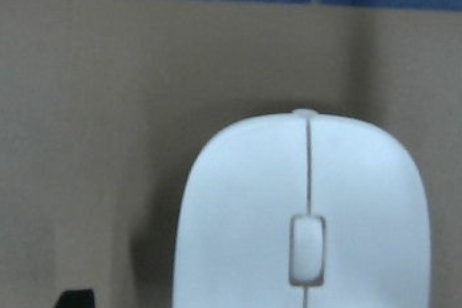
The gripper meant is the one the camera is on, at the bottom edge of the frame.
the white mouse lateral offset from jaws (centimeters): 0.3 right
Tool tip up/down in camera frame to the white mouse: up
